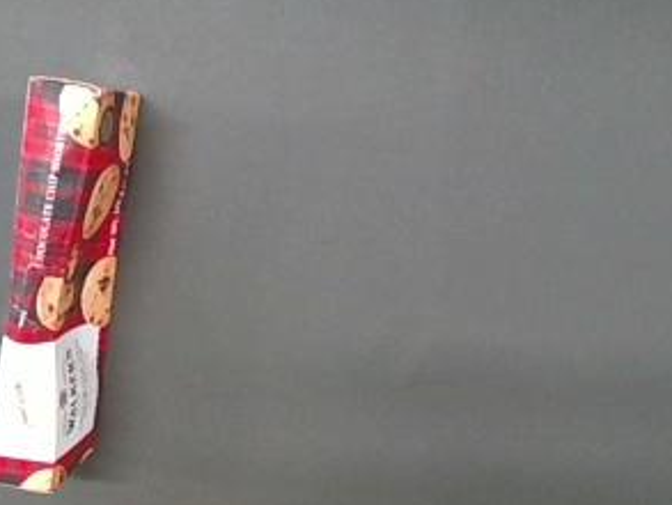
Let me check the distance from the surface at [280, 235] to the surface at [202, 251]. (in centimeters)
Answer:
Approx. 5.0 cm
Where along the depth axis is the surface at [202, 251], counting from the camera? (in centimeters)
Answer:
Approx. 55.7 cm
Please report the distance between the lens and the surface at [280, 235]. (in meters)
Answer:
Approx. 0.560 m
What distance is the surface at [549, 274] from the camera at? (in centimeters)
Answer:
Approx. 57.5 cm
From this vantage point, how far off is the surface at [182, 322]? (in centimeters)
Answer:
Approx. 56.1 cm
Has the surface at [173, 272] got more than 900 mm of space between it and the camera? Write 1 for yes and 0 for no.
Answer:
0
